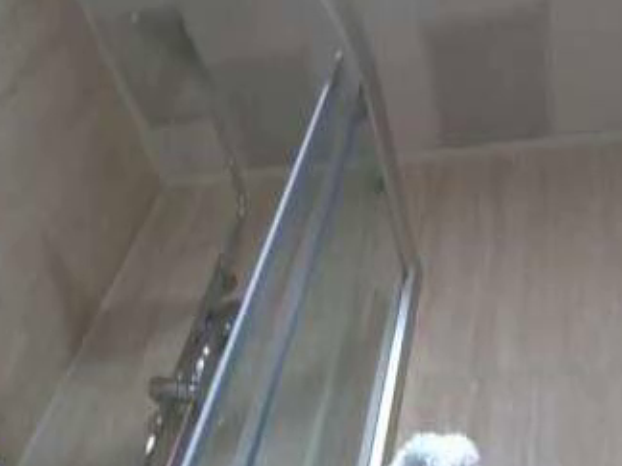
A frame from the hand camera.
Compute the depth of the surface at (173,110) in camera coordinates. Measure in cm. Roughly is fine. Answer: ~152 cm.
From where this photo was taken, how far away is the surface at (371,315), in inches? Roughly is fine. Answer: ~48 in.
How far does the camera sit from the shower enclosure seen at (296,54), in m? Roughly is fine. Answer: ~1.63 m.
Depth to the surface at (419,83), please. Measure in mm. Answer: ~1585 mm.
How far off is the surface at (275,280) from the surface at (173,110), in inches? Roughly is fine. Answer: ~29 in.
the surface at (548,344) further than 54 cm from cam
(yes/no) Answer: Yes.
